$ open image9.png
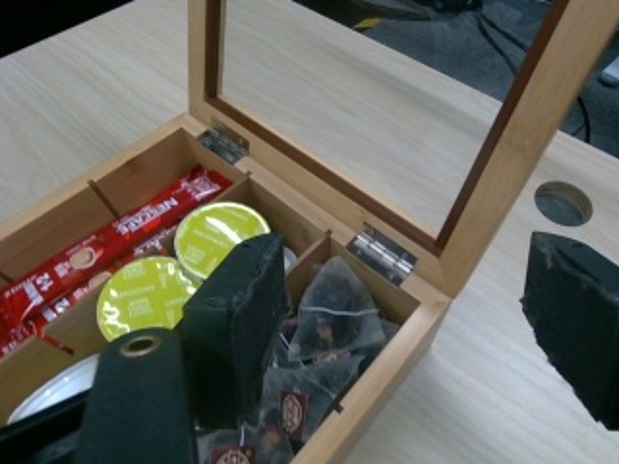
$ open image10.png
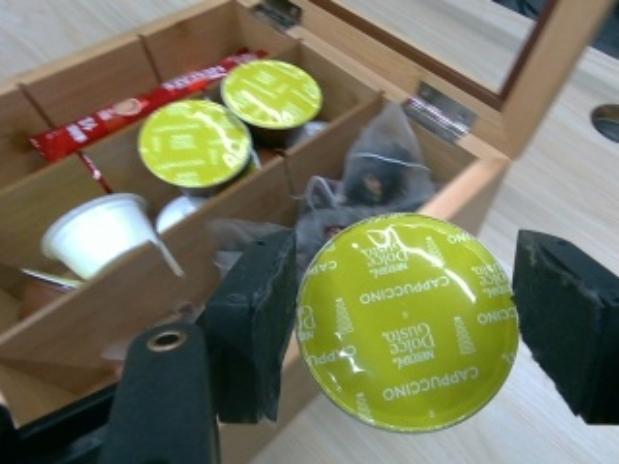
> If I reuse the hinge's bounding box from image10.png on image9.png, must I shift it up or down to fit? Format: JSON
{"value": "down"}
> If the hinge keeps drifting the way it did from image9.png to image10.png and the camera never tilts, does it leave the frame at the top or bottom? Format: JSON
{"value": "top"}
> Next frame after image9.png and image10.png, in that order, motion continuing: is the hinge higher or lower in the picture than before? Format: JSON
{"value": "higher"}
